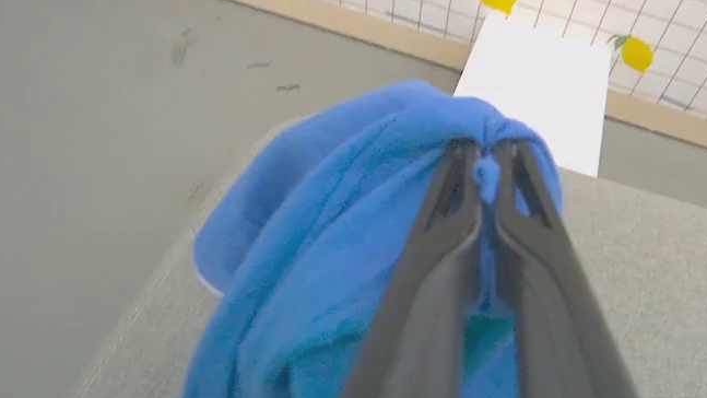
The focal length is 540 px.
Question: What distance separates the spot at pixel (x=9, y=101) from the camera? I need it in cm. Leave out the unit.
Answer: 93.9

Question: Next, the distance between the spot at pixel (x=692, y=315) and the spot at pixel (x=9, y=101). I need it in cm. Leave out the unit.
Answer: 99.7

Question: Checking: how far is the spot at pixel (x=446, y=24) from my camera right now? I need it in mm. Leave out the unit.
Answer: 900

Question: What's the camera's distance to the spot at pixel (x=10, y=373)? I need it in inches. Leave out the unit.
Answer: 28.1

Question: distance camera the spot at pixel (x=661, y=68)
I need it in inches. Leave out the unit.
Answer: 31.0

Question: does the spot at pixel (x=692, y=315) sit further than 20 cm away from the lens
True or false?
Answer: true

